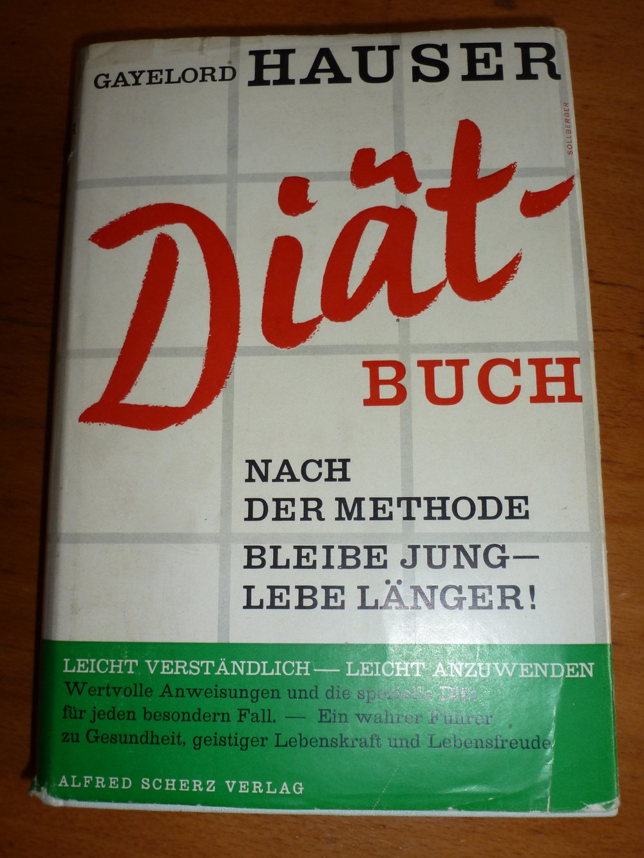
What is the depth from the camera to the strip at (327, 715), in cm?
20.2
